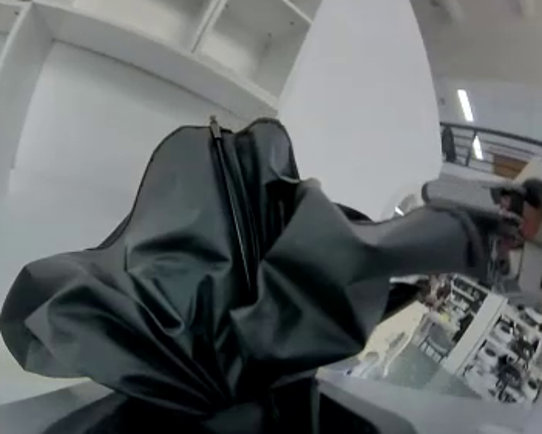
Input: which one is more distant the spot at pixel (371, 206) or the spot at pixel (346, 138)
Output: the spot at pixel (371, 206)
Input: is the spot at pixel (304, 77) behind the spot at pixel (25, 128) depth-wise
Yes or no?
Output: yes
Input: Give me the range from the camera to the spot at pixel (416, 79). I need it in meters.
Output: 1.46m
Input: What's the straight distance from the spot at pixel (416, 79) over to the spot at pixel (304, 77) in meters?
Output: 1.04m
Input: Now determine: the spot at pixel (430, 142) or the spot at pixel (31, 204), which is farther from the camera?
Output: the spot at pixel (430, 142)
Input: Taking depth into account, what's the distance between the spot at pixel (430, 142) and the spot at pixel (25, 128) in meters?
Output: 2.45m
